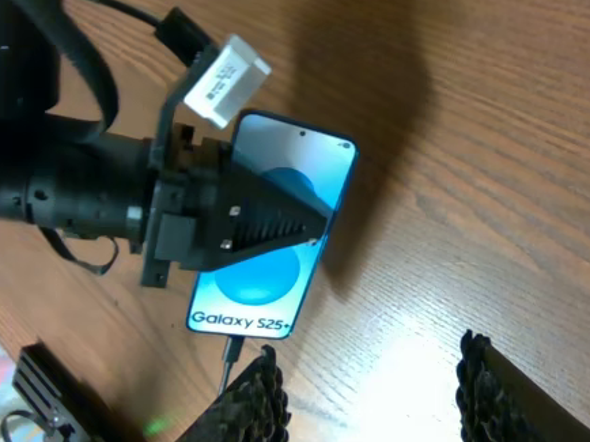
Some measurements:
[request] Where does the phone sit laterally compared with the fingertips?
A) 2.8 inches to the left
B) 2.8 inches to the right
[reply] A
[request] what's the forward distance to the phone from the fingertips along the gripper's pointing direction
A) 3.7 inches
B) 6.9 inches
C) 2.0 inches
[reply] B
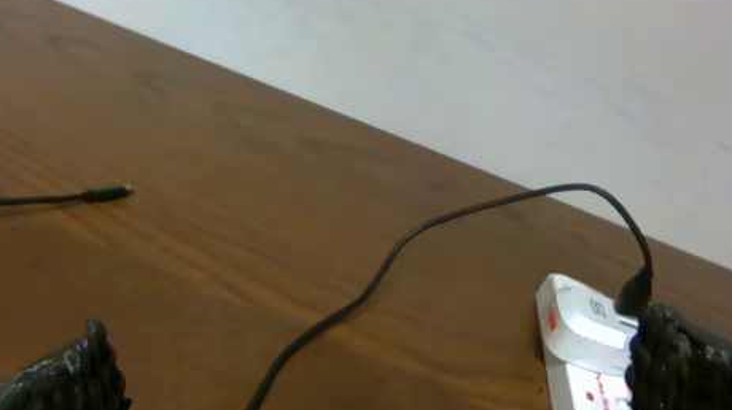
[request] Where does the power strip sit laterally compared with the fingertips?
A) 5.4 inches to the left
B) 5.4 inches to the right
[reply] B
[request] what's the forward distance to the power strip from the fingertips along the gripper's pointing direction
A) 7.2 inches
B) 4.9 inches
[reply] A
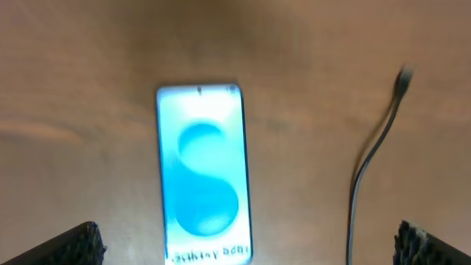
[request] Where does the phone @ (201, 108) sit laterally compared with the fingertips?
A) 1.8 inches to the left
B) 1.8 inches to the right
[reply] A
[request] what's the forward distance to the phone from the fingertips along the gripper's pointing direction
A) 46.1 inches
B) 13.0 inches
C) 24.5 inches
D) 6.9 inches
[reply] D
